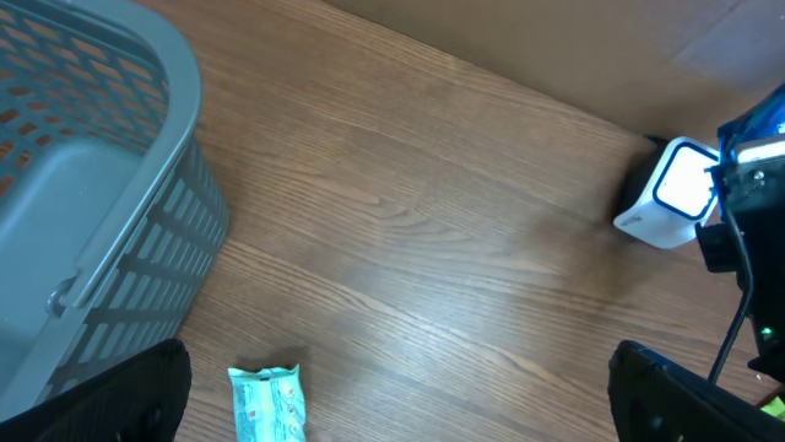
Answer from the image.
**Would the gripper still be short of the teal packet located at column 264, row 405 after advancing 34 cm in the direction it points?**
No

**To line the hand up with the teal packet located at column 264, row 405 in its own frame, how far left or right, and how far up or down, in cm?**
13.5 cm left; 27.7 cm down

